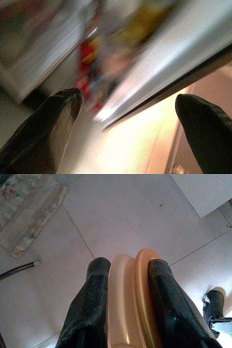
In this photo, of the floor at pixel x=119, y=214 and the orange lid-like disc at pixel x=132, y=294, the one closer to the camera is the orange lid-like disc.
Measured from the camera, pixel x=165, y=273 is 3.1 in away.
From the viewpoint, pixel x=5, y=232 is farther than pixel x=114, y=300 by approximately 24.9 in.
